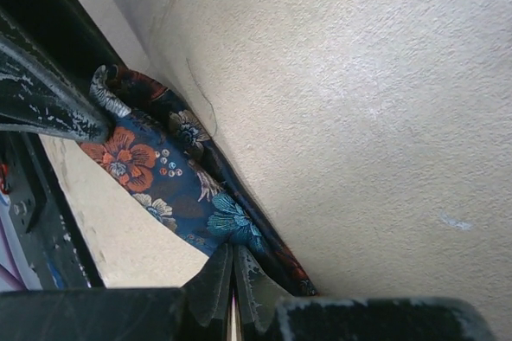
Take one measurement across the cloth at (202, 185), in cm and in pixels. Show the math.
Actual span: about 3.5 cm
Opposite edges: (165, 225), (226, 161)
Apparent span = sqrt((226 - 165)^2 + (225 - 161)^2) = 88 px
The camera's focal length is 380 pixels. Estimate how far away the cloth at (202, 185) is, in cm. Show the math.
Distance = focal length * actual span / apparent span = 380 * 3.5 / 88 = 15.1 cm
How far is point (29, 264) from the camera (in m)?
0.382
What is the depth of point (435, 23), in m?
0.091
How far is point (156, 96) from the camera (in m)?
0.159
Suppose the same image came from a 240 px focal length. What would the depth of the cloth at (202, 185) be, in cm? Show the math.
Distance = focal length * actual span / apparent span = 240 * 3.5 / 88 = 9.5 cm
